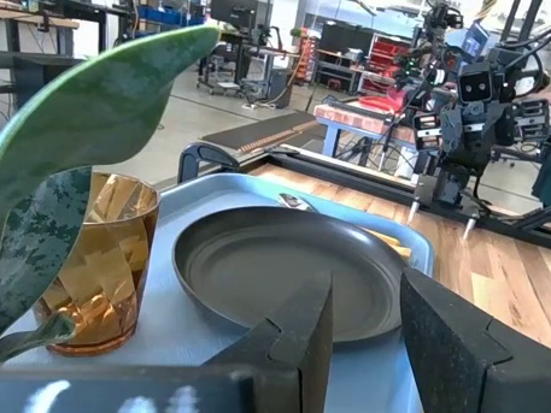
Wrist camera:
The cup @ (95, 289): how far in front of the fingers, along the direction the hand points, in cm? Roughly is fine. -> 13 centimetres
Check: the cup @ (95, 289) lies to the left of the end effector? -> yes
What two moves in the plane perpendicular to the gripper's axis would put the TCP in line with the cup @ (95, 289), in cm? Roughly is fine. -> 17 centimetres left and 7 centimetres down
